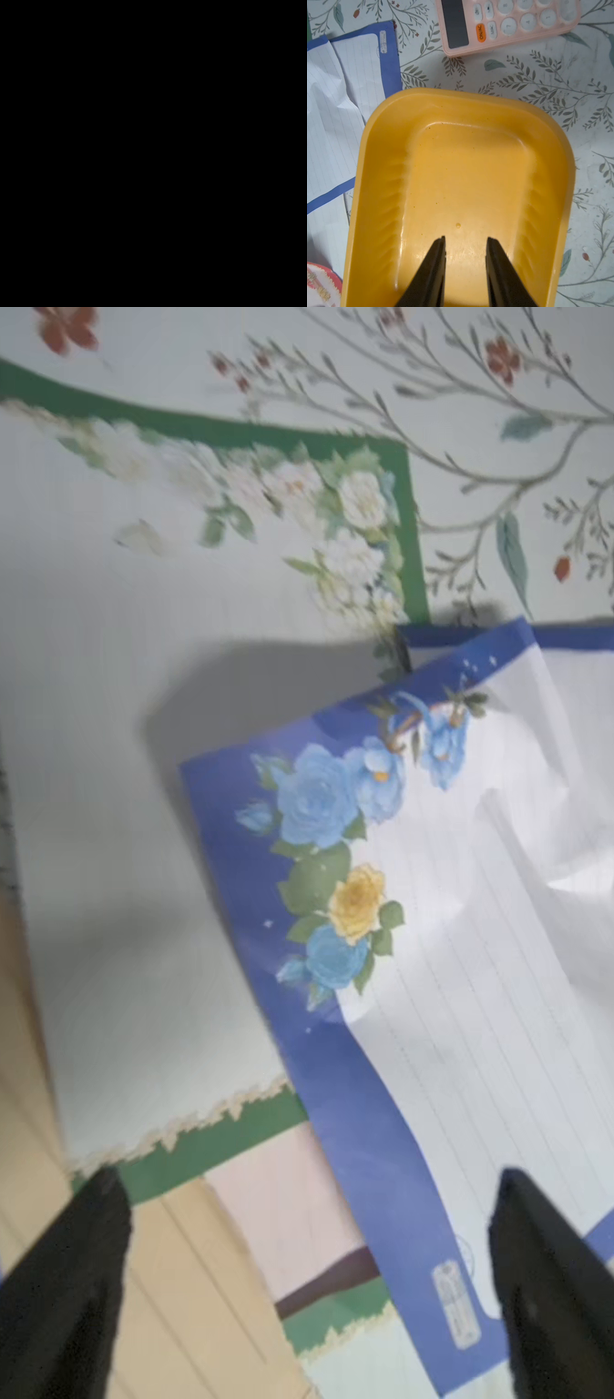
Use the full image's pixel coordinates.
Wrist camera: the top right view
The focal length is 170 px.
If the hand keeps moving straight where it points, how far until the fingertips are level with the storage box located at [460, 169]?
9.7 cm
